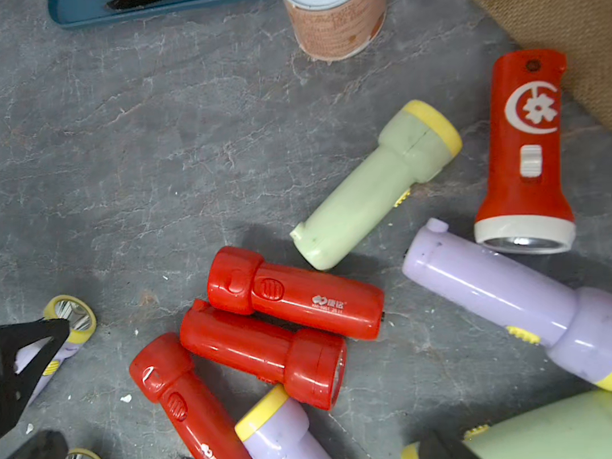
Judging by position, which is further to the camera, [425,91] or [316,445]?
[425,91]

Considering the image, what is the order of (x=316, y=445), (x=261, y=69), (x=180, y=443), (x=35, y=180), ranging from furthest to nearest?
(x=35, y=180)
(x=261, y=69)
(x=180, y=443)
(x=316, y=445)

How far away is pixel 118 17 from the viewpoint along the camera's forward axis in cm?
36.2

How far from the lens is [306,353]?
25.1cm

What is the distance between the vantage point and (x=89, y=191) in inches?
13.92

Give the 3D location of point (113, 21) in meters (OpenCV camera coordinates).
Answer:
(-0.201, -0.202, 0.370)

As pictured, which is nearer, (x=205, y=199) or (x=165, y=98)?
(x=205, y=199)

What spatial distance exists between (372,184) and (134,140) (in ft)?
0.764

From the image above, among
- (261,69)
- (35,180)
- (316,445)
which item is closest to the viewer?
(316,445)

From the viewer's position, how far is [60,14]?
386 millimetres

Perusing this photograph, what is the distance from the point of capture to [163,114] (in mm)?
347

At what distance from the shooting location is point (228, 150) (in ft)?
1.077

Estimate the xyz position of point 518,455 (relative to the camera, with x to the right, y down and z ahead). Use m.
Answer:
(0.112, 0.114, 0.228)

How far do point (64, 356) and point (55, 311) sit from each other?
44mm

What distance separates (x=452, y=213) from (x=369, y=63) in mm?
126

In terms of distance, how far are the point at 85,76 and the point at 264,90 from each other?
0.206 m

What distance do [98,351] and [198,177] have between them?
0.581 ft

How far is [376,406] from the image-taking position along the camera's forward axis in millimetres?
277

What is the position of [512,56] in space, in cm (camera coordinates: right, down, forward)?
(12.5, -10.1, 26.3)

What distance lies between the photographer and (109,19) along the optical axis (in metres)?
0.365

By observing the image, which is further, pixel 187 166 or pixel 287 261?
pixel 187 166

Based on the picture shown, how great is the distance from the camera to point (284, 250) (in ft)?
1.000

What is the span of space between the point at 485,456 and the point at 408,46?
0.856 ft
